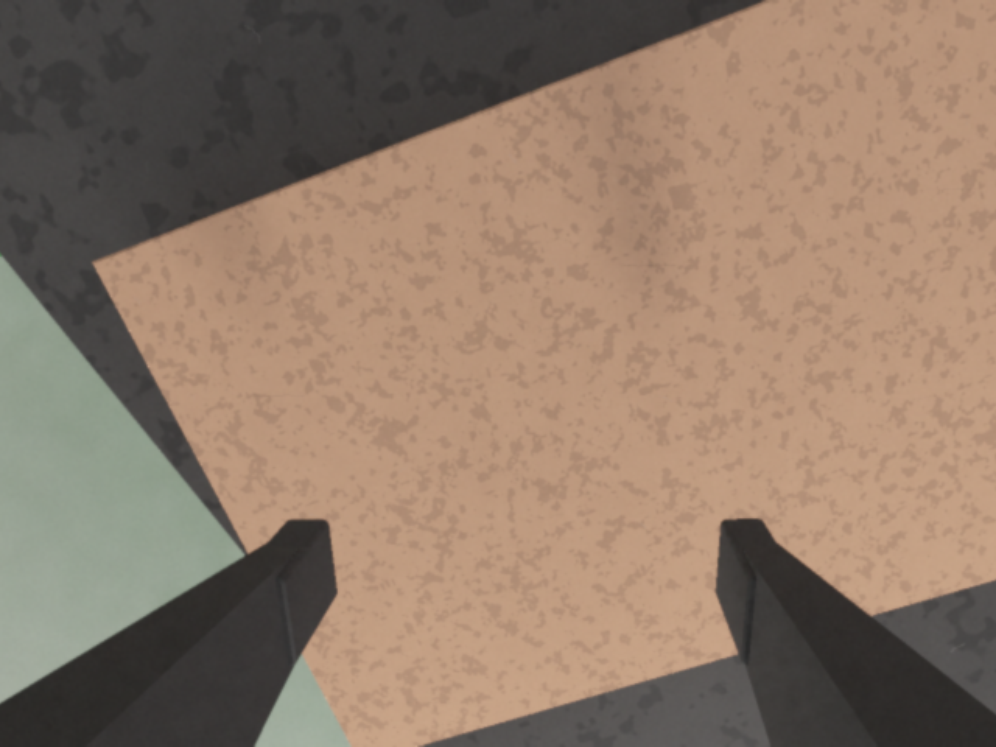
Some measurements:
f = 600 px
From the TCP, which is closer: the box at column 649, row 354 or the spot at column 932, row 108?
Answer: box
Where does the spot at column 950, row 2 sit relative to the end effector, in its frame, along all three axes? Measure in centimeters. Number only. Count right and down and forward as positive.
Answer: (+10.2, -12.3, +4.6)
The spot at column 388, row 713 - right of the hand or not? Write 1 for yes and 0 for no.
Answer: 0
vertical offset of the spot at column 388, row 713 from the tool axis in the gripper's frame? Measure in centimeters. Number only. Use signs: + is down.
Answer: +8.4
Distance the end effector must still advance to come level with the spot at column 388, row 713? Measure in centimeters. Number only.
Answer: 4.1
